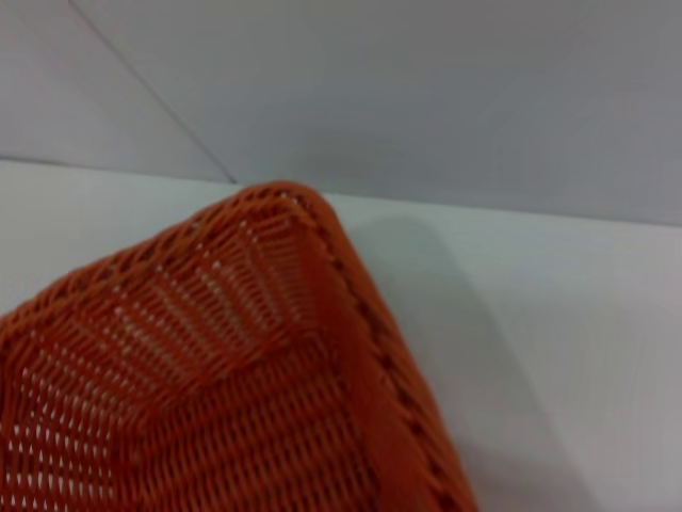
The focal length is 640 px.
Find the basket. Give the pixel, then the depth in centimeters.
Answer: (373, 352), 25 centimeters
